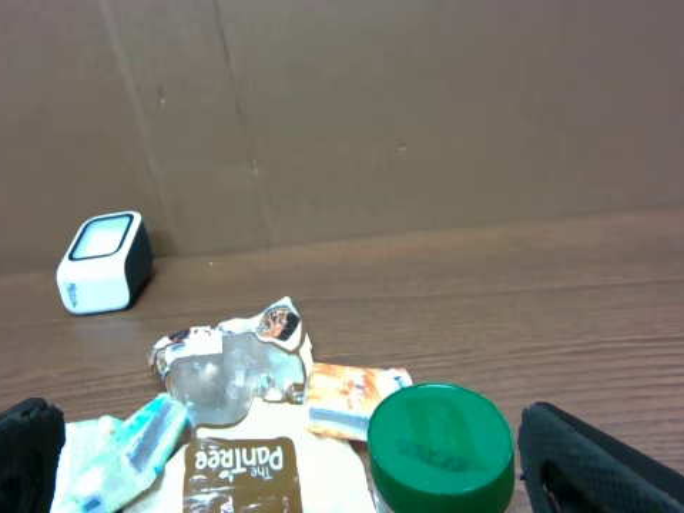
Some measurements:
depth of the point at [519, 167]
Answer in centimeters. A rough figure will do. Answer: It's 58cm away.
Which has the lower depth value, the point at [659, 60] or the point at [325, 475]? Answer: The nearer one is the point at [325, 475].
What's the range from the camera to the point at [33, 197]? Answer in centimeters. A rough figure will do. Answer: I'd estimate 66cm.
